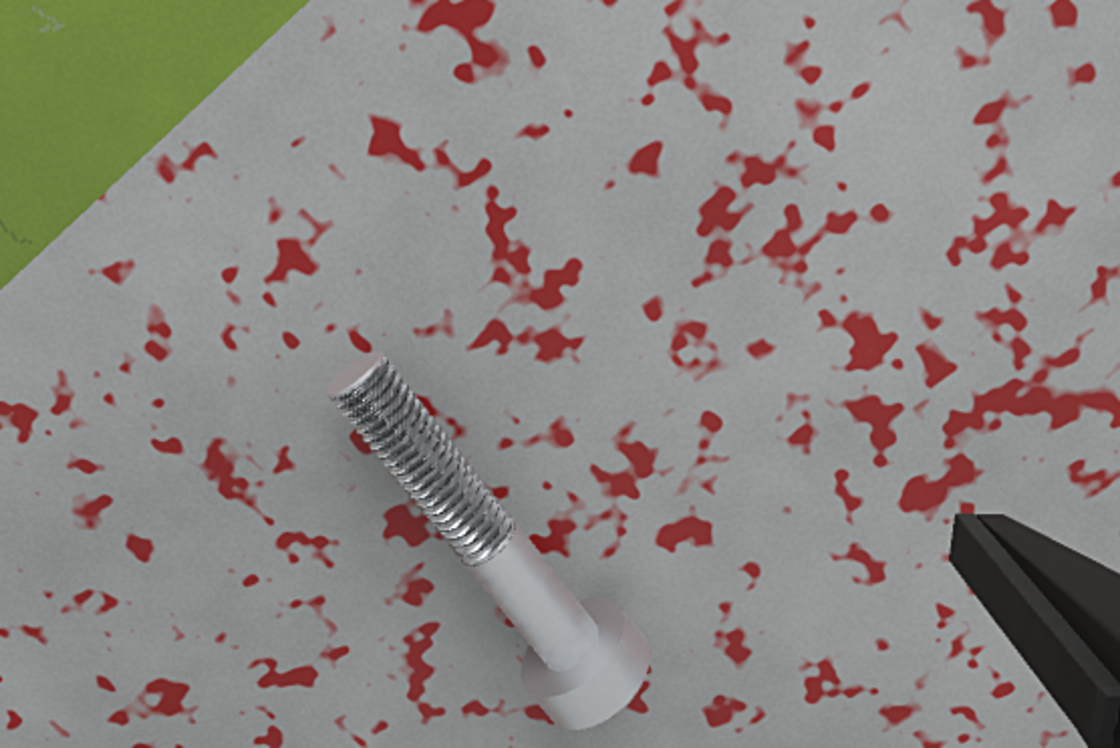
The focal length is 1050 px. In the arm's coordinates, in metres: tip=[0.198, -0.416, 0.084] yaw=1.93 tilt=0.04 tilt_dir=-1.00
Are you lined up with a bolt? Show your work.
Bolt: pixel (567, 638)
Spot straight below the gripper: (434, 239)
Error right in the picture ≈ 0.022 m
Error up in the picture ≈ -0.069 m
Picture right, in the arm's axes = (cos(yaw), sin(yaw)) = (cos(1.93), sin(1.93)) = (-0.352, 0.936)
Picture up, in the arm's axes = (-sin(yaw), cos(yaw)) = (-0.936, -0.352)
Move = error right · picture right + error up · picture up = 0.022 · (-0.352, 0.936) + (-0.069) · (-0.936, -0.352) = (0.057, 0.045) m
Target = tip + move = (0.198, -0.416) + (0.057, 0.045) = (0.255, -0.371) m
Distance to move = √(0.057² + 0.045²) = 0.073 m
Lined up (within 0.02 m)? 0.073 ≥ 0.02, so no
